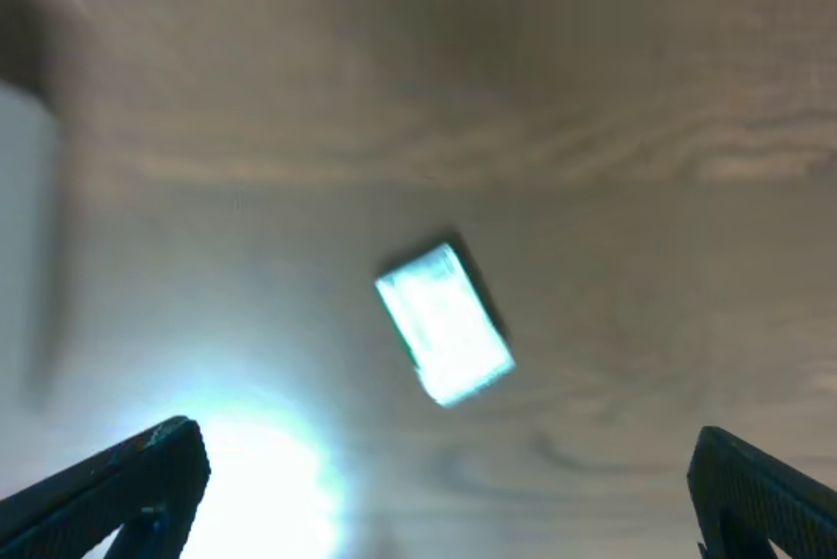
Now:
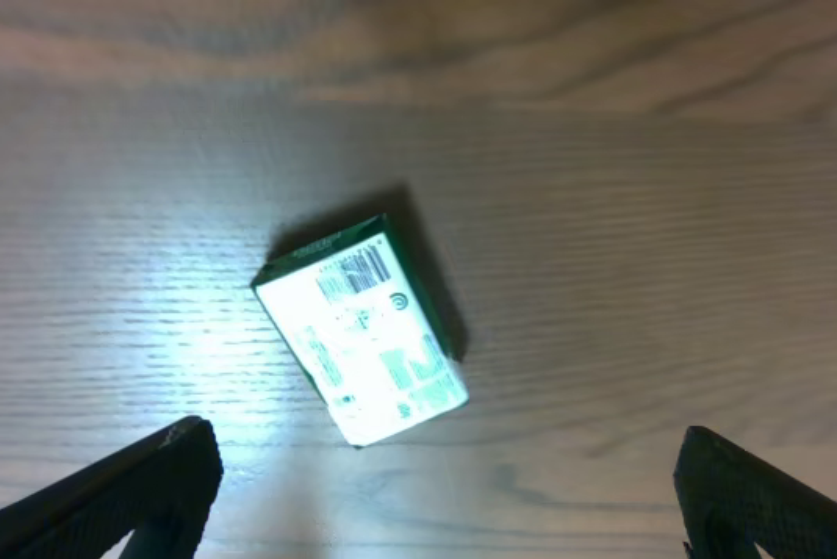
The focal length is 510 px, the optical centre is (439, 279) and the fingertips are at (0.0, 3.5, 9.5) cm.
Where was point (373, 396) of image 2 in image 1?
[452, 359]
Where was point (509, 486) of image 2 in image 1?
[544, 451]
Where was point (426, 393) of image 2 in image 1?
[487, 359]
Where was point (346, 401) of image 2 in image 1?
[433, 364]
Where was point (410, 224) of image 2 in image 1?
[463, 249]
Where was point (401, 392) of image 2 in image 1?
[470, 357]
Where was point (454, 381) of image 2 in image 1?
[504, 351]
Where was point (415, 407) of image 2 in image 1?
[480, 371]
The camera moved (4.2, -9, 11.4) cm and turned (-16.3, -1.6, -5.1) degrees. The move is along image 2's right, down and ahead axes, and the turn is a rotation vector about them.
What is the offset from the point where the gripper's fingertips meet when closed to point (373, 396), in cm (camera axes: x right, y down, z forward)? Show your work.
In image 1: (452, 359)
Lens distortion: small
Corrected for the turn = (452, 359) rotated by (16.3, 1.6, 5.1) degrees = (466, 215)
Parallax in y = 215 − 396 = -181 px
Pixels from centre = 215 − 279 = -64 px
Depth = (focal length × move down − pixels from centre × move ahead) / parallax = (510 × (-9) − (-64) × 11.4) / (-181) = (-4590 − (-729.6)) / (-181) = -3860.4 / (-181) = 21.3 cm
Right of the camera = (x − centre x) × depth / focal length = (373 − 439) × 21.3 / 510 = -2.8 cm
Down from the camera = (y − centre y) × depth / focal length = (396 − 279) × 21.3 / 510 = 4.9 cm
Offset = (right, down, depth) − fingertips = (-2.8, 4.9, 21.3) − (0.0, 3.5, 9.5) = (-2.8, 1.4, 11.8) cm
Between the fingers? no
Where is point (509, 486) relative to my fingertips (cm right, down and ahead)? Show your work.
In image 1: (544, 451)
Lens distortion: small
Corrected for the turn = (544, 451) rotated by (16.3, 1.6, 5.1) degrees = (544, 309)
Parallax in y = 309 − 486 = -177 px
Pixels from centre = 309 − 279 = 30 px
Depth = (focal length × move down − pixels from centre × move ahead) / parallax = (510 × (-9) − 30 × 11.4) / (-177) = (-4590 − 342) / (-177) = -4932 / (-177) = 27.9 cm
Right of the camera = (x − centre x) × depth / focal length = (509 − 439) × 27.9 / 510 = 3.8 cm
Down from the camera = (y − centre y) × depth / focal length = (486 − 279) × 27.9 / 510 = 11.3 cm
Offset = (right, down, depth) − fingertips = (3.8, 11.3, 27.9) − (0.0, 3.5, 9.5) = (3.8, 7.8, 18.4) cm
Between the fingers? no
